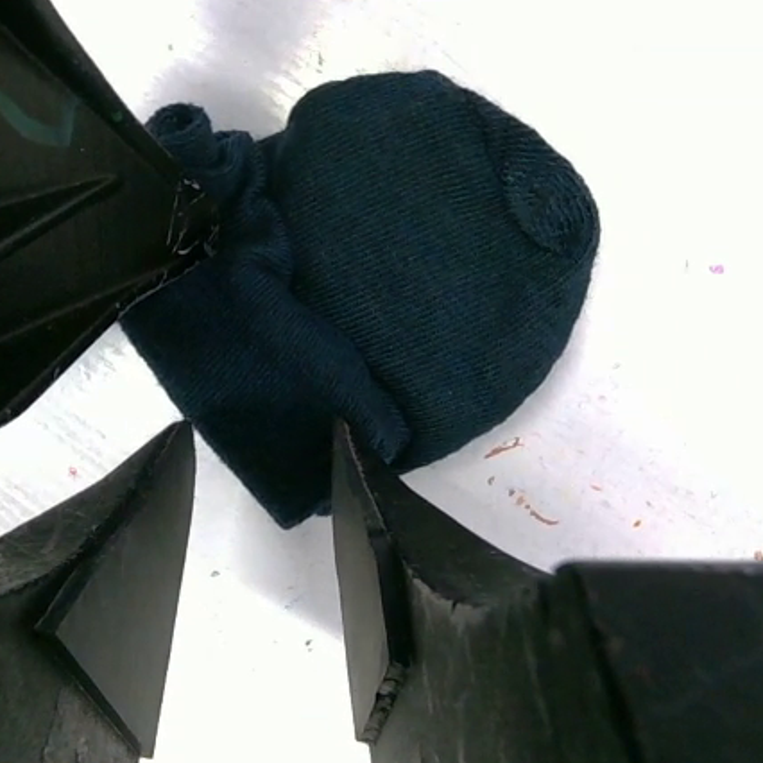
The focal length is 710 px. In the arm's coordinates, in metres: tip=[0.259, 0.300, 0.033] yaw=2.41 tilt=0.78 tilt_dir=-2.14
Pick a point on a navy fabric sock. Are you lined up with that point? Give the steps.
Navy fabric sock: pixel (391, 287)
Where the gripper would land, going straight down: (263, 440)
Gap right in the image ≈ 0.027 m
Gap up in the image ≈ 0.033 m
Image right, in the arm's axes = (cos(yaw), sin(yaw)) = (cos(2.41), sin(2.41)) = (-0.744, 0.668)
Image up, in the arm's axes = (-sin(yaw), cos(yaw)) = (-0.668, -0.744)
Move = gap right · image right + gap up · image up = 0.027 · (-0.744, 0.668) + 0.033 · (-0.668, -0.744) = (-0.042, -0.007) m
Target = tip + move = (0.259, 0.300) + (-0.042, -0.007) = (0.217, 0.293) m
Distance to move = √((-0.042)² + (-0.007)²) = 0.043 m
Lined up (within 0.02 m)? 0.043 ≥ 0.02, so no
